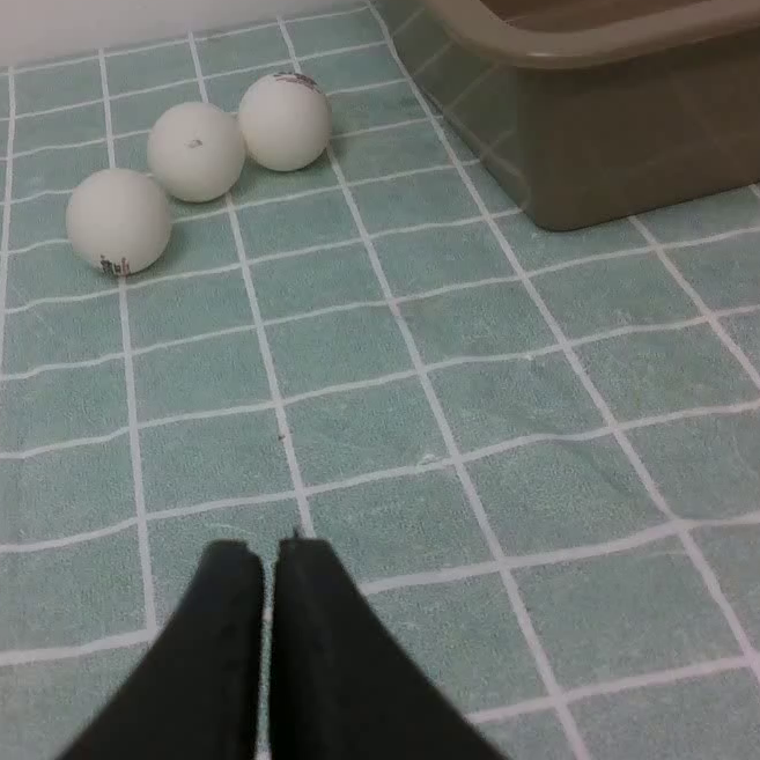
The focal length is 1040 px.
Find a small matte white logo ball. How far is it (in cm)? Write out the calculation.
Position in the image: (118, 220)
Edges: (118, 169), (118, 275)
Size in pixels = 275 - 169 = 106 px
Real size ≈ 4.0 cm
Distance = focal length · real size / size in pixels = 1040 · 4.0 / 106 = 39.2 cm
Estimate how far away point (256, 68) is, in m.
0.518
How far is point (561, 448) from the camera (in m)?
0.305
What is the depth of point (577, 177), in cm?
37.1
